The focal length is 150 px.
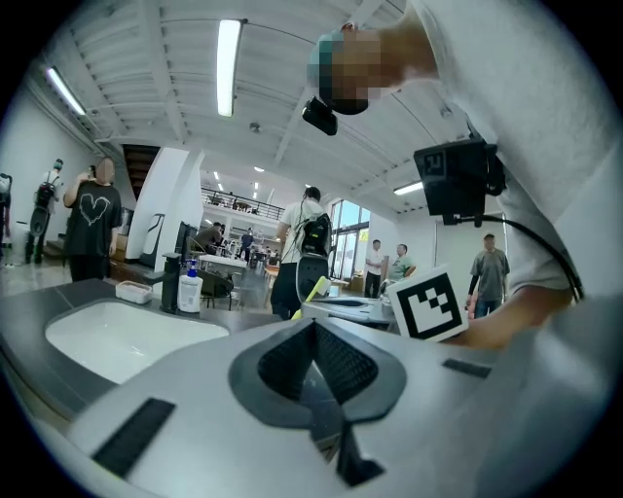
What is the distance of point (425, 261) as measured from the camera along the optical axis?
2818mm

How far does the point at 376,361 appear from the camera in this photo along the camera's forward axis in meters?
0.06

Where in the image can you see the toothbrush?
[316,290]

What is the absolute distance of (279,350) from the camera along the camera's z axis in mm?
69

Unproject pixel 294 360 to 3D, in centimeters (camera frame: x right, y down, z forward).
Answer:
(-1.1, 7.1, 7.8)

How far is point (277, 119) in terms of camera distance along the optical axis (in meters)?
1.62

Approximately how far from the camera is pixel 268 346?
0.07 m

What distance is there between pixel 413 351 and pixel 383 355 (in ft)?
0.06

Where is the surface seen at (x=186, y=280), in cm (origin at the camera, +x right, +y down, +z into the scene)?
(-36.3, 9.5, 34.2)

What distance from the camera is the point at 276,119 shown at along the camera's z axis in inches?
63.72

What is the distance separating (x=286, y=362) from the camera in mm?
72

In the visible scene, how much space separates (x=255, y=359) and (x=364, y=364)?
0.05m

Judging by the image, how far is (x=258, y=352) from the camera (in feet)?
0.20
